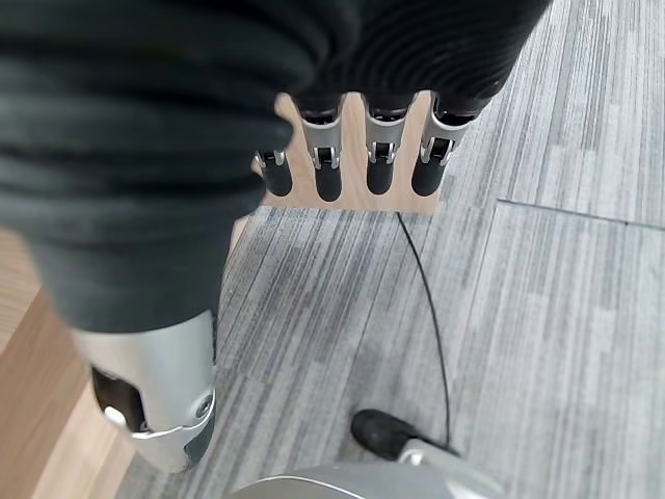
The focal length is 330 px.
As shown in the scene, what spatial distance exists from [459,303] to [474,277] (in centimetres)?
5.6

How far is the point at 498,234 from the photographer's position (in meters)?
0.606

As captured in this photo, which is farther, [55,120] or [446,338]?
[446,338]

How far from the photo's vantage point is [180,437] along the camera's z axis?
0.085 metres

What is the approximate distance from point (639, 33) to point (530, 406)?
2.767ft

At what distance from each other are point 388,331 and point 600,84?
0.679m

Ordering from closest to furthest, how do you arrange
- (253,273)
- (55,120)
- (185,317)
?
1. (55,120)
2. (185,317)
3. (253,273)

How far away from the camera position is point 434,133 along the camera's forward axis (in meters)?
0.127

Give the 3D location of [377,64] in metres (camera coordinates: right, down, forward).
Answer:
(0.013, -0.041, 0.068)

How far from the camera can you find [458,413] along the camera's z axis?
52.1 cm

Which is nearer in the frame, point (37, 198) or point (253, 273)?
point (37, 198)

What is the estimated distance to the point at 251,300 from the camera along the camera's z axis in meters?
0.665

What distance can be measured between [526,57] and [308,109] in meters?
0.881

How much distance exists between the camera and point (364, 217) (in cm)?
67.6

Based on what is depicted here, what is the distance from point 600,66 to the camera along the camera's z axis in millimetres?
685

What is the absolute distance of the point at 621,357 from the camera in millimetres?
502

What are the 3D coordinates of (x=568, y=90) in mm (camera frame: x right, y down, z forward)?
(529, -360, 679)

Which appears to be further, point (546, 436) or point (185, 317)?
point (546, 436)

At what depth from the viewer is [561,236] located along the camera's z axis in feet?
1.910

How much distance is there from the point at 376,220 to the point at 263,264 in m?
0.252

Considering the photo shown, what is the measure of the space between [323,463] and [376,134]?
54.9 cm

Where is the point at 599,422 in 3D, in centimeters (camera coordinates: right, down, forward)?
(42.1, 23.7, 47.9)

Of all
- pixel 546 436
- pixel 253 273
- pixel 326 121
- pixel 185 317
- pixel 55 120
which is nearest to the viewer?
pixel 55 120
